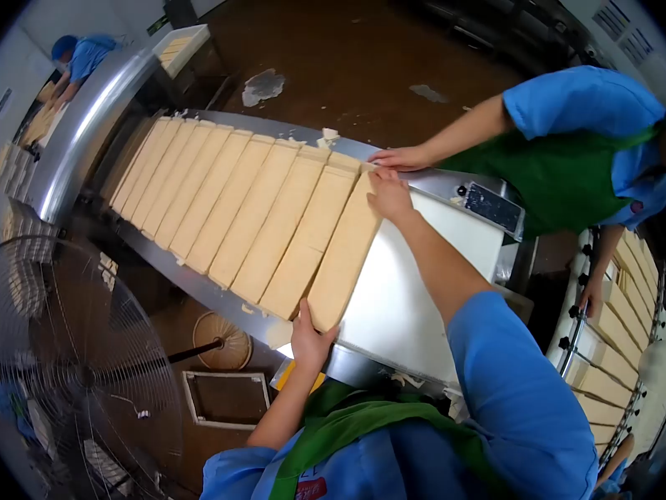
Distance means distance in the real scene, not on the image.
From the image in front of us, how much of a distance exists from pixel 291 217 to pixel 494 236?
0.49 metres

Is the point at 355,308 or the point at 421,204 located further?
the point at 421,204

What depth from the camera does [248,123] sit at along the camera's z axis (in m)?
0.72

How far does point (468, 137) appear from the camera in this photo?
45.7 cm

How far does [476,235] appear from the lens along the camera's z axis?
563 millimetres

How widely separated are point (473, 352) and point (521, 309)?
4.291 ft

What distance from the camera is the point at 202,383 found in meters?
1.41

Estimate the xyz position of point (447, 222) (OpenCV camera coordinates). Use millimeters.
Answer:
(287, -68, 596)

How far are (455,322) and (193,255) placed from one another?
0.59m

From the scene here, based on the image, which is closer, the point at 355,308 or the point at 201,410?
the point at 355,308

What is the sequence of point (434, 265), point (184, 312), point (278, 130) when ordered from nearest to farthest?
point (434, 265) → point (278, 130) → point (184, 312)

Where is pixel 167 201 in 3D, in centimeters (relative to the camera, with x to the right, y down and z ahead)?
(-48.4, -14.1, 62.8)

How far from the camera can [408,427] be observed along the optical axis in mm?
205

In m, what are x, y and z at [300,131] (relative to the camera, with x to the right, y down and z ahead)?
(-0.092, -0.334, 0.669)

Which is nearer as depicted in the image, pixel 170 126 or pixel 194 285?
pixel 194 285

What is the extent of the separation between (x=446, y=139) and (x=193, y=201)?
644 mm

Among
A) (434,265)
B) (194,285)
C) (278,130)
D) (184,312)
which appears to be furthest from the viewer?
(184,312)

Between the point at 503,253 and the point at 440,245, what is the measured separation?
1.45m

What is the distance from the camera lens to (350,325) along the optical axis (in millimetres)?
553

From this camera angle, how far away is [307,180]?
0.57 meters

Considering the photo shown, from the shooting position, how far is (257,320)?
1.864 ft

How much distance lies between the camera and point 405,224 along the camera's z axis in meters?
0.43

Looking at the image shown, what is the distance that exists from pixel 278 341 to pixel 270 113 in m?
1.89
